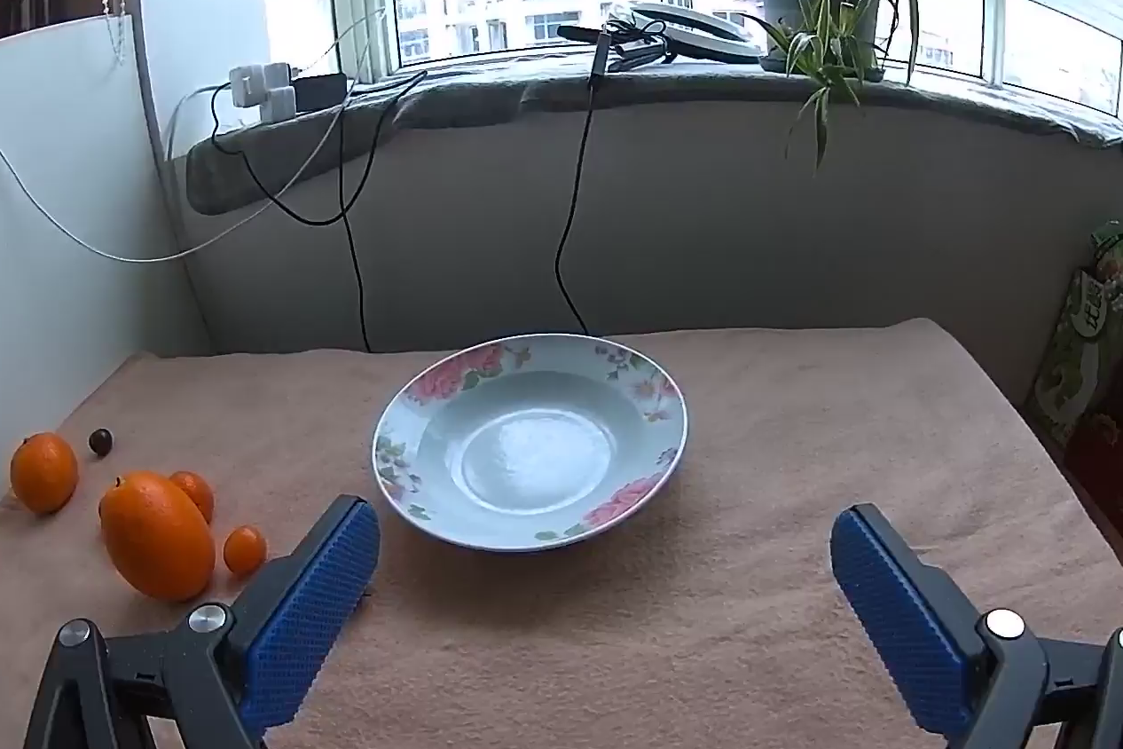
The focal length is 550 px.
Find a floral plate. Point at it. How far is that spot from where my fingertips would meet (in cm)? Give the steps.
Where the fingertips would meet: pixel (606, 500), depth ≈ 12.9 cm
Floral plate: pixel (521, 444), depth ≈ 32.7 cm
Ahead = object depth − fingertip depth = 32.7 − 12.9 = 19.8 cm
Right of the fingertips ≈ -5.0 cm
Down from the fingertips ≈ 2.1 cm
Distance = √(ahead² + right² + down²) = √(19.8² + (-5.0)² + 2.1²) = 20.5 cm
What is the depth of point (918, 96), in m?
0.451
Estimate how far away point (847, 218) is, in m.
0.526
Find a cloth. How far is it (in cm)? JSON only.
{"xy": [654, 728], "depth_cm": 17.7}
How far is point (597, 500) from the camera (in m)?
0.270
